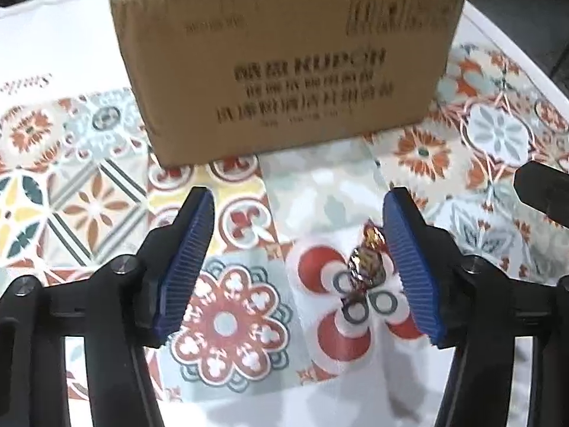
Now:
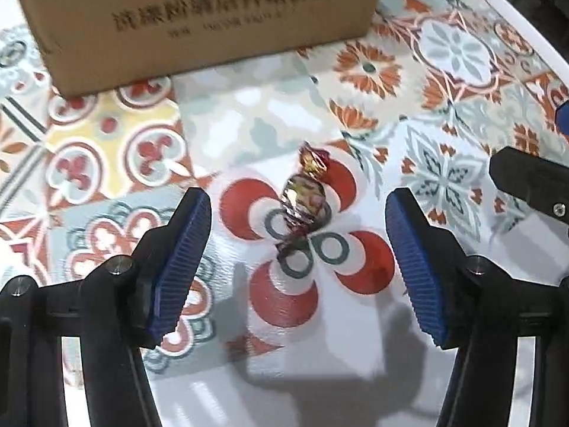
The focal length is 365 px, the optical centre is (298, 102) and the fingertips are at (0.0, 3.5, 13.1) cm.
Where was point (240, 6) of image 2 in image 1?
[321, 104]
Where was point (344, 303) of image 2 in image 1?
[391, 345]
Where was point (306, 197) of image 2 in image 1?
[367, 263]
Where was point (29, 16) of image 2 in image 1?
[141, 104]
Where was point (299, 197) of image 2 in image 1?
[362, 263]
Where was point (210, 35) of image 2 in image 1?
[293, 125]
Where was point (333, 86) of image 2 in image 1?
[393, 169]
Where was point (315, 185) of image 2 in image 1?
[375, 254]
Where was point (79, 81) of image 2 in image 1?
[179, 156]
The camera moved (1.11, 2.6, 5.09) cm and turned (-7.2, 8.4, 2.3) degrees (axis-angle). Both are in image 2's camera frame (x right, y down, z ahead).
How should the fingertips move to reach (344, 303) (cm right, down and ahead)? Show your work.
In image 1: (391, 345)
Lens distortion: too large to triangulate
Depth by eye ≈ 15.7 cm
Right of the camera ≈ 2.2 cm
Down from the camera ≈ 9.8 cm
From the fingertips = (right, down, depth) - fingertips = (2.2, 9.8, 15.7) - (0.0, 3.5, 13.1) = (2.2, 6.3, 2.6) cm
Would closing now pinch that exact spot? no
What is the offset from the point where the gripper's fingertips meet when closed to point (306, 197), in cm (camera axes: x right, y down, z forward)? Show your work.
In image 1: (367, 263)
Lens distortion: too large to triangulate
Depth by eye ≈ 17.3 cm
Right of the camera = (x - centre x) × depth / focal length = (306 - 298) × 17.3 / 365 = 0.4 cm
Down from the camera = (y - centre y) × depth / focal length = (197 - 102) × 17.3 / 365 = 4.5 cm
From the fingertips = (right, down, depth) - fingertips = (0.4, 4.5, 17.3) - (0.0, 3.5, 13.1) = (0.4, 1.0, 4.2) cm
Would closing now pinch that exact spot? no
